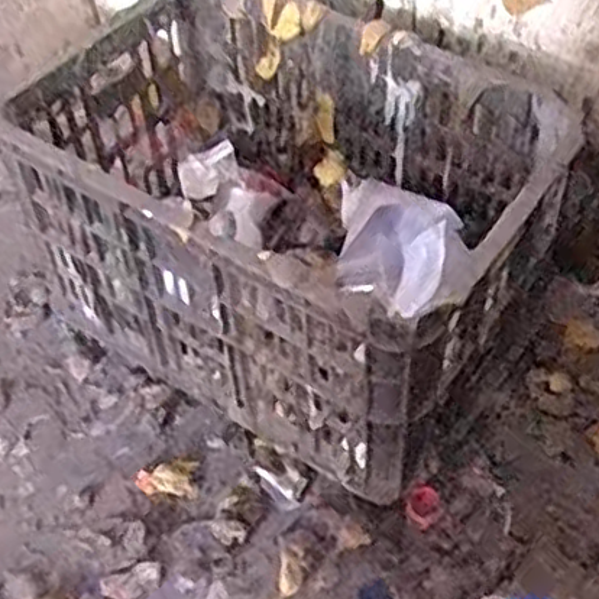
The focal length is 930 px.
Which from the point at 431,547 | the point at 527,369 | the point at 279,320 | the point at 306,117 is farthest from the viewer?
the point at 306,117

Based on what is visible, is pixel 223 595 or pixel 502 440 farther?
pixel 502 440

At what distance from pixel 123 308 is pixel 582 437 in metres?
0.491

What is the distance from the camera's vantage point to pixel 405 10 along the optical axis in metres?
0.984

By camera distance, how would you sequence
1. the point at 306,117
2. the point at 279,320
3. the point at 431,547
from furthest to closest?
the point at 306,117 → the point at 431,547 → the point at 279,320

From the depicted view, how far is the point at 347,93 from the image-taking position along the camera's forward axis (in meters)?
1.002

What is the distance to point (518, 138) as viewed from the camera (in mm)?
915

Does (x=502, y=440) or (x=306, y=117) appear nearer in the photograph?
(x=502, y=440)

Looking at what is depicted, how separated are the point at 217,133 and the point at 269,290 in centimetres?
44.1

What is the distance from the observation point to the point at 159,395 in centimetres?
98.1

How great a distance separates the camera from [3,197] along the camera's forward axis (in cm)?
118.3

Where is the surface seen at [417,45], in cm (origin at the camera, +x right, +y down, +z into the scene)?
(11.7, -25.0, 91.1)

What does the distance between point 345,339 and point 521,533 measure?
0.993 ft

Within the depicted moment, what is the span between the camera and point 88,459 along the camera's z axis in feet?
3.043

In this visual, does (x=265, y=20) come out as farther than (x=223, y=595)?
Yes

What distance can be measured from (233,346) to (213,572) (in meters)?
0.207

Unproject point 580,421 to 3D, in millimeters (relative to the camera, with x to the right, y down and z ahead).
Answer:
(293, 127, 948)

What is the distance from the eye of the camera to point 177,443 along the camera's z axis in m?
0.936

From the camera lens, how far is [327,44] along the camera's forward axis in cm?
98.2

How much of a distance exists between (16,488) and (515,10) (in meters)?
0.673

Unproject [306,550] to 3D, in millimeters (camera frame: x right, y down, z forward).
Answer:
(6, 234, 863)

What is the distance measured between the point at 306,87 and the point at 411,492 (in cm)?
46.5

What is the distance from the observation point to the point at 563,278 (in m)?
1.031
